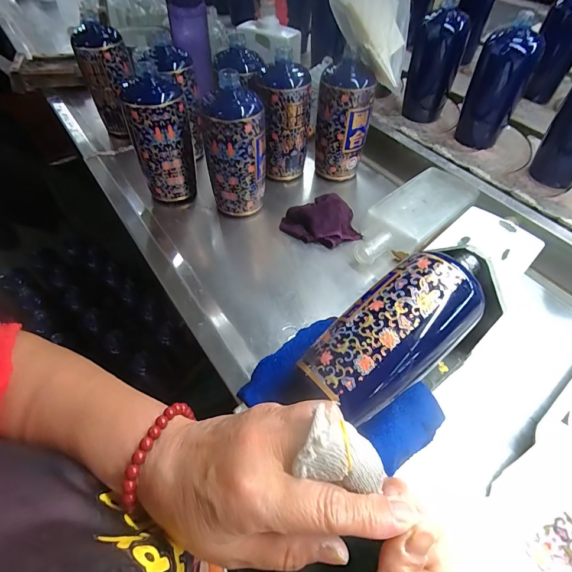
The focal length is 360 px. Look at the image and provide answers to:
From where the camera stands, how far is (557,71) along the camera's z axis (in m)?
0.699

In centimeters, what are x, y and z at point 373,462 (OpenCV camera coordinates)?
(4.4, 8.9, 17.8)

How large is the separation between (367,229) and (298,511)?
1.396 ft

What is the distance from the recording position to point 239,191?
50.9 cm

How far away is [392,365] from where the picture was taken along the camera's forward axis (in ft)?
0.914

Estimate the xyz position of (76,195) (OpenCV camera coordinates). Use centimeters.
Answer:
(-74.1, -31.9, 125.9)

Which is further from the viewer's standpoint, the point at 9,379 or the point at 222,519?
the point at 9,379

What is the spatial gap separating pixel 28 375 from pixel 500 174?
696mm

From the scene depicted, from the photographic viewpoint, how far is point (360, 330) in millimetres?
281

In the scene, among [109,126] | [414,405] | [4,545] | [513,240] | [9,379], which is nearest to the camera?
[4,545]

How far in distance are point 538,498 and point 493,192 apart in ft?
1.372

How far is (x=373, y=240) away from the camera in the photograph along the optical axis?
0.474 m

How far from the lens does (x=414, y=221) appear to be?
1.624 ft

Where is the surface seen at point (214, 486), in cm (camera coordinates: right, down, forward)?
(-3.5, 9.8, 17.4)

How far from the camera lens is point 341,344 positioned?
0.923 ft

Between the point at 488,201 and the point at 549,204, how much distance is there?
9.6 centimetres

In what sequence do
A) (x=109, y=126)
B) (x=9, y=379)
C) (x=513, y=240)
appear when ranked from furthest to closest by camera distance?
(x=109, y=126), (x=513, y=240), (x=9, y=379)

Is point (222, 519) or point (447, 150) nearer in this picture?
point (222, 519)

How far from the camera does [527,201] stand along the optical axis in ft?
1.768

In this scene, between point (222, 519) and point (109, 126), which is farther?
point (109, 126)

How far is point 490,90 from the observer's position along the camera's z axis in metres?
0.585

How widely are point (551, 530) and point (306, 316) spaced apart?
0.951ft

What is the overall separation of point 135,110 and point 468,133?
21.85 inches
